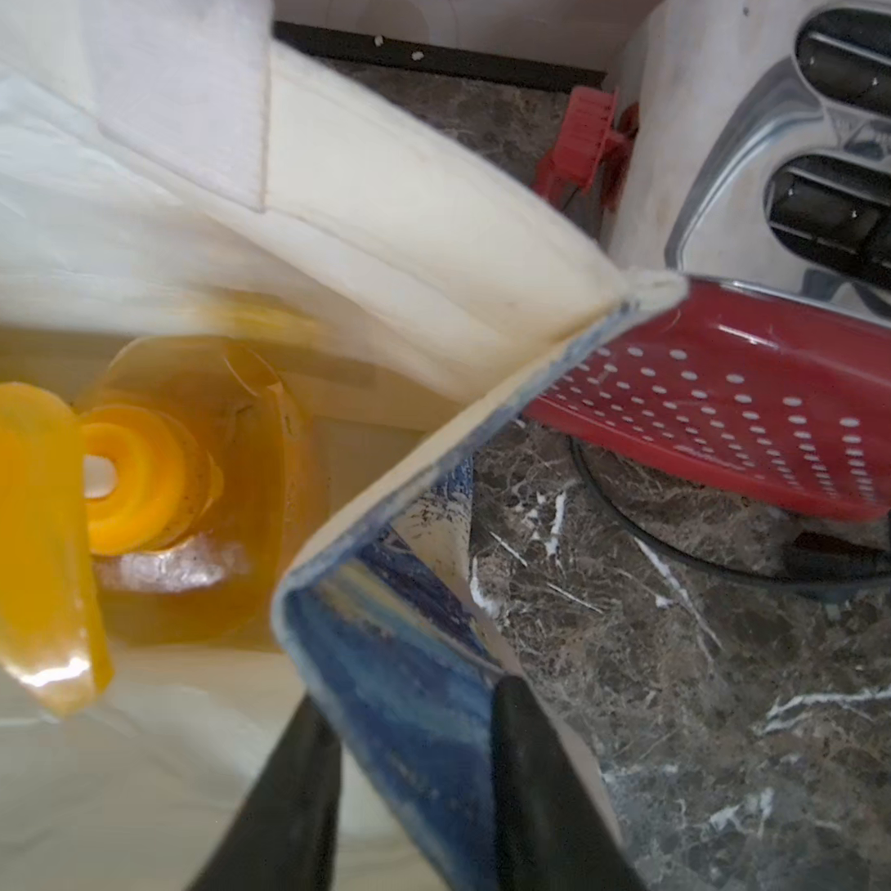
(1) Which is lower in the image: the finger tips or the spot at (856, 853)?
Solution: The spot at (856, 853)
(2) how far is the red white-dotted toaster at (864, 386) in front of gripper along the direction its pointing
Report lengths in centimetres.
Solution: Roughly 11.7 centimetres
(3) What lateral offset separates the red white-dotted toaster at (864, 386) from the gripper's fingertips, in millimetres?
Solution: Right: 160 millimetres
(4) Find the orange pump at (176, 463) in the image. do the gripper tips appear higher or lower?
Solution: Lower
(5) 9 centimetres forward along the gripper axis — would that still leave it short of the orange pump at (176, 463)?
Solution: No
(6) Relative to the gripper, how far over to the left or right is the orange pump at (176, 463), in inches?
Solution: Left: 2.4 inches
